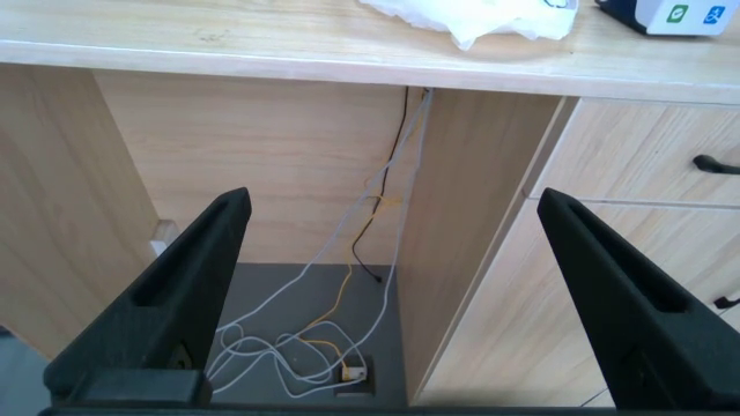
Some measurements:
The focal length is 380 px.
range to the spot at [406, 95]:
88.5 centimeters.
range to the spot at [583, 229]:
11.1 centimeters.
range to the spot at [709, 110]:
35.7 centimeters.
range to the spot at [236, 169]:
103.4 centimeters.
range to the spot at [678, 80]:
34.4 centimeters.
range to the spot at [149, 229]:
109.2 centimeters.
